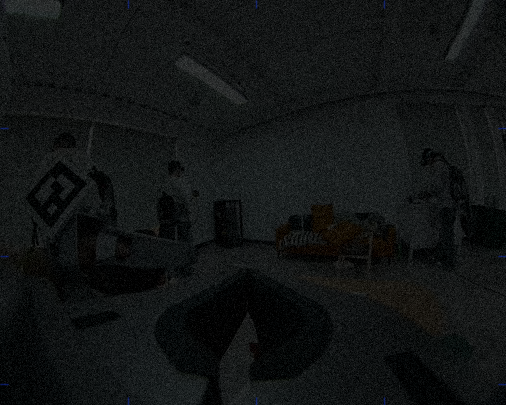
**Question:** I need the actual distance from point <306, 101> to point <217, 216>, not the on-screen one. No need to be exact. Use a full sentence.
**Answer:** distance from point <306, 101> to point <217, 216> is roughly 10 ft

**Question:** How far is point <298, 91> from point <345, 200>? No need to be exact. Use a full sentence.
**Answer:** The straight-line distance between point <298, 91> and point <345, 200> is 7 ft.

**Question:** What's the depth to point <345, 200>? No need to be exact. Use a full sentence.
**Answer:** From the lens, point <345, 200> is about 8 ft away.

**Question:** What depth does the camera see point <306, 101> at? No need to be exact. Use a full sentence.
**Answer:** The z-distance from the camera to point <306, 101> is 8 ft.

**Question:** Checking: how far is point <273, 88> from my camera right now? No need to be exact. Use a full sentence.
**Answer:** The depth of point <273, 88> is 7 ft.

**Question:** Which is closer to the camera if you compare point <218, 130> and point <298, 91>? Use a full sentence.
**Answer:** From the camera's viewpoint, the closer of point <218, 130> and point <298, 91> is point <298, 91>.

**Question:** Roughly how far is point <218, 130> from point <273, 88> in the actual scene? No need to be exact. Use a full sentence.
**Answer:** Going straight from point <218, 130> to point <273, 88> covers 6 ft.

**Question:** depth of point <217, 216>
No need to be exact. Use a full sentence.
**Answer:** Point <217, 216> appears at a camera distance of 11 ft.

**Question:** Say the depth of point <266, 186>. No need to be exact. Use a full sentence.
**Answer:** In camera coordinates, point <266, 186> has a depth of 10 ft.

